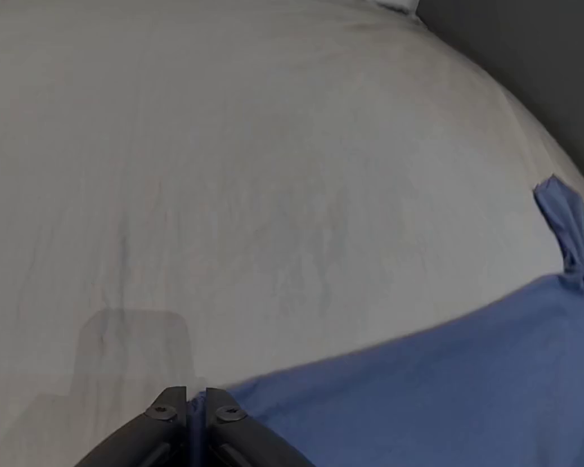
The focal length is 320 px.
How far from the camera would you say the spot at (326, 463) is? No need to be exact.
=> 4 in
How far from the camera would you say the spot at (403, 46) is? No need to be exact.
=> 24 in
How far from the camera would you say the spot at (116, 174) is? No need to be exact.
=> 7 in
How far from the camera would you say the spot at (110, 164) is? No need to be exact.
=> 7 in
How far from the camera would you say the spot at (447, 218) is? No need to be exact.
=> 10 in
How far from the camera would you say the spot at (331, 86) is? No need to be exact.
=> 13 in
